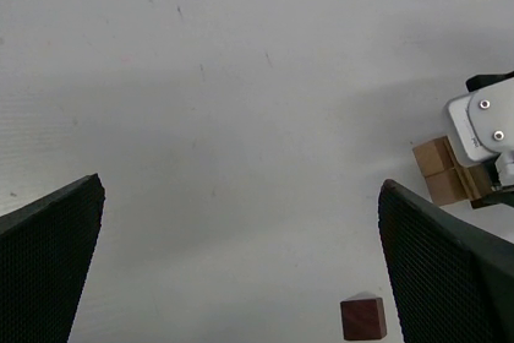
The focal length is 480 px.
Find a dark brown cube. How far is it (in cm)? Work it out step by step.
Position in the image: (362, 315)
Opposite edges: (342, 322), (384, 317)
Size in pixels = √((384 − 342)² + (322 − 317)²) = 42 px
True size ≈ 3.4 cm
Distance from the camera = focal length × true size / size in pixels = 480 × 3.4 / 42 = 38.9 cm
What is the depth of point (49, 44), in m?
0.365
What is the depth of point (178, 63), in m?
0.400
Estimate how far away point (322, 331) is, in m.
0.373
